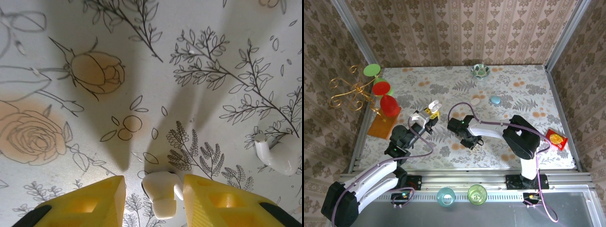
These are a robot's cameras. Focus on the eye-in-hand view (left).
Say the move that gets the fingers lined up with the white earbud near column 161, row 193. In centimetres, please.
0.3 cm to the right, then 0.3 cm down
